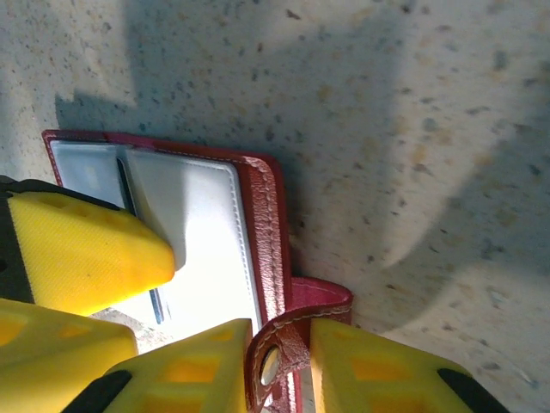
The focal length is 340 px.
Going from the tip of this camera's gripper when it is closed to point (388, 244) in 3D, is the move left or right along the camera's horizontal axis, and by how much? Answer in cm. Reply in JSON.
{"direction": "right", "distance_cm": 2.7}

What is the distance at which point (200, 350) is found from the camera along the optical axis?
7.2 centimetres

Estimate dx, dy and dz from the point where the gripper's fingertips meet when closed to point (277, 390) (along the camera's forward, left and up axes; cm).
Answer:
(2.7, 0.1, -3.0)

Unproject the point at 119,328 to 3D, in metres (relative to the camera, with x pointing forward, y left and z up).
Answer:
(0.082, 0.038, -0.029)

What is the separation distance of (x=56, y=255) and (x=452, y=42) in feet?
0.47

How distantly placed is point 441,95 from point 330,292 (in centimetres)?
6.1

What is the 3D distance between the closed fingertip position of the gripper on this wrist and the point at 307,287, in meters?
0.02

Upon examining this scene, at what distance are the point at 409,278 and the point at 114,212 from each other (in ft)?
0.38

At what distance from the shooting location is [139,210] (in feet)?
0.45

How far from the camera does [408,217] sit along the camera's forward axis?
8.0 cm

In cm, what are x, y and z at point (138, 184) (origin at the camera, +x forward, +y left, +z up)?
(13.0, 5.3, 1.0)

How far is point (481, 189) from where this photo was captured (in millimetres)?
68

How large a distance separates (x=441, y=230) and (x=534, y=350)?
0.03m

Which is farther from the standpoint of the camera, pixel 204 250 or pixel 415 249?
pixel 204 250

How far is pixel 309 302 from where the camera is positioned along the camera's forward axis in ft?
0.34

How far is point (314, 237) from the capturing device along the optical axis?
0.10 metres

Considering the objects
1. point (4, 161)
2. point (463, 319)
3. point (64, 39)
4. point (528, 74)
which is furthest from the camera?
point (4, 161)

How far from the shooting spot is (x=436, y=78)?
0.217ft

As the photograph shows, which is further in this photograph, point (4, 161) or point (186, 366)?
point (4, 161)

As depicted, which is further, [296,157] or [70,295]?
[70,295]

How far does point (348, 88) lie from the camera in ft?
0.25

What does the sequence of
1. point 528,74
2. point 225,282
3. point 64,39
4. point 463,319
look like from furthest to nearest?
point 64,39 > point 225,282 > point 463,319 > point 528,74

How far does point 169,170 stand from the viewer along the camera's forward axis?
115mm

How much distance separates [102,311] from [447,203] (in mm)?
238

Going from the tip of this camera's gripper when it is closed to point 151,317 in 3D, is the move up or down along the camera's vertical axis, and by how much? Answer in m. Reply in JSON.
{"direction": "down", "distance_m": 0.021}

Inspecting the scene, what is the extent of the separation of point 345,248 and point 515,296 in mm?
40

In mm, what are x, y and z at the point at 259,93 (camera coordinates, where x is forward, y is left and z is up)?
(92, 4, 32)
